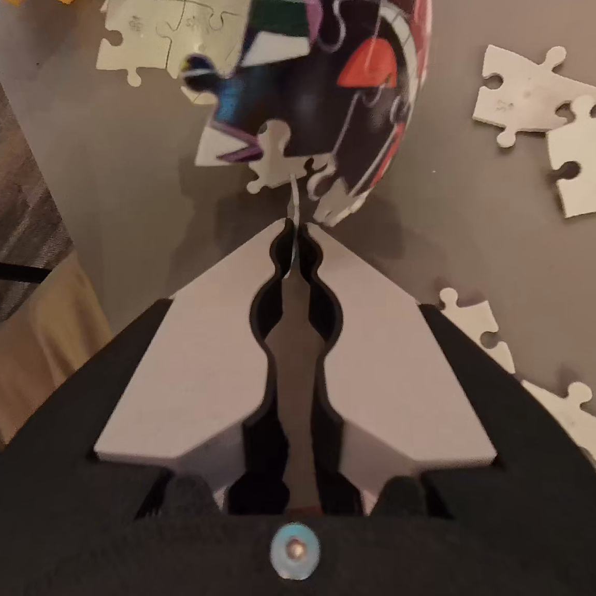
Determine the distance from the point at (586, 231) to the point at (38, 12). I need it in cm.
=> About 38.9 cm apart.
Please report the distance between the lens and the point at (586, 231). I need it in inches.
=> About 5.0 in.
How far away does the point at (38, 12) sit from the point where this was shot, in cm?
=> It's 30.0 cm away.
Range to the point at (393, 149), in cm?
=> The camera is 9.7 cm from the point at (393, 149).
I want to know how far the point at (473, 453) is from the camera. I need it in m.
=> About 0.067 m.
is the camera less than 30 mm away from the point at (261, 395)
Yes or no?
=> No.
